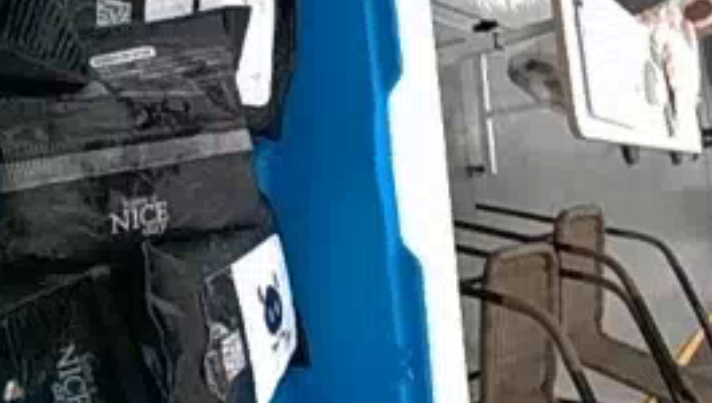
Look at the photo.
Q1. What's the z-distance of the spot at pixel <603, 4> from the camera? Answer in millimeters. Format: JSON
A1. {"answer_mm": 1104}

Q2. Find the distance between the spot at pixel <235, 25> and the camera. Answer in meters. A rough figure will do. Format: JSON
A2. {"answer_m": 0.24}

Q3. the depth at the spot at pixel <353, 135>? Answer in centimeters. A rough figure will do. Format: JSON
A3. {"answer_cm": 28}

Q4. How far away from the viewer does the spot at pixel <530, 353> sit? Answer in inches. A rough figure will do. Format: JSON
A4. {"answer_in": 59}

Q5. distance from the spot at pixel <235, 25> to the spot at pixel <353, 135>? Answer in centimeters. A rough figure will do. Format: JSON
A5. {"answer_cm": 8}

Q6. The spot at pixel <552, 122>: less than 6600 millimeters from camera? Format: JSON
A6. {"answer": true}

